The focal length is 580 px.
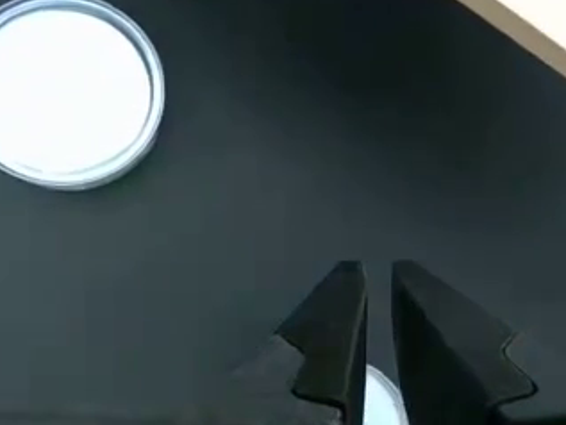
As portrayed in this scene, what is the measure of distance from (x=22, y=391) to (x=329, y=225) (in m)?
0.167

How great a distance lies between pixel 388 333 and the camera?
1.032 feet

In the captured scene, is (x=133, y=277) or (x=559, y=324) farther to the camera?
(x=559, y=324)

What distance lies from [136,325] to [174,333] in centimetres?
1.8

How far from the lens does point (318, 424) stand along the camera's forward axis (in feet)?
0.143

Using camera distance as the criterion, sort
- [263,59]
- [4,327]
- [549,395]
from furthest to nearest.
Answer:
[263,59]
[4,327]
[549,395]

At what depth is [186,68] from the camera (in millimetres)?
300

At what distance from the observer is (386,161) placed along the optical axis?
12.59 inches

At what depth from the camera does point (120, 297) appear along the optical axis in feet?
0.942

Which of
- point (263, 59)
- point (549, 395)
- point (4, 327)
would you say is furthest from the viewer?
point (263, 59)

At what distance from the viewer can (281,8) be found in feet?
1.022

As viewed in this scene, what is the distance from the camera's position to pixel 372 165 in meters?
0.318

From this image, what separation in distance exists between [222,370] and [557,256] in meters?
0.207

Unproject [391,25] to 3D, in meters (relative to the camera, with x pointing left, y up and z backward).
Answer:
(-0.063, 0.107, -0.324)

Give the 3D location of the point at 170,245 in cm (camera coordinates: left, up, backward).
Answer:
(5.5, -1.6, -29.4)

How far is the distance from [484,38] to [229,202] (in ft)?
0.597

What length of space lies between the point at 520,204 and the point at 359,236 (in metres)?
0.103

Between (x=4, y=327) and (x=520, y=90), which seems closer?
(x=4, y=327)

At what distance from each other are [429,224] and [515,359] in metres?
0.263

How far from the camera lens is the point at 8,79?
0.829 feet

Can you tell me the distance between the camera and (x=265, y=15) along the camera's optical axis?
31.0 cm

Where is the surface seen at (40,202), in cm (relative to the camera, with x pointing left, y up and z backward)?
(11.5, 0.5, -28.3)
